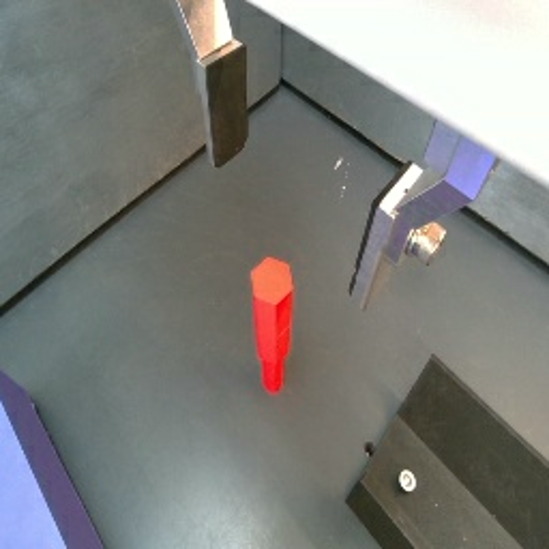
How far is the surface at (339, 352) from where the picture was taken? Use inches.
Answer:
Approx. 10.3in
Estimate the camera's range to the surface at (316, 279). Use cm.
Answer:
Approx. 29.2cm
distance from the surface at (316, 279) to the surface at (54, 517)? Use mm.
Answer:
Approx. 214mm
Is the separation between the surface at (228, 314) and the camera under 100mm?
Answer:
No
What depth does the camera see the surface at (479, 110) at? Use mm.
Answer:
Approx. 64mm
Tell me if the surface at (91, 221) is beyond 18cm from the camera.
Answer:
Yes
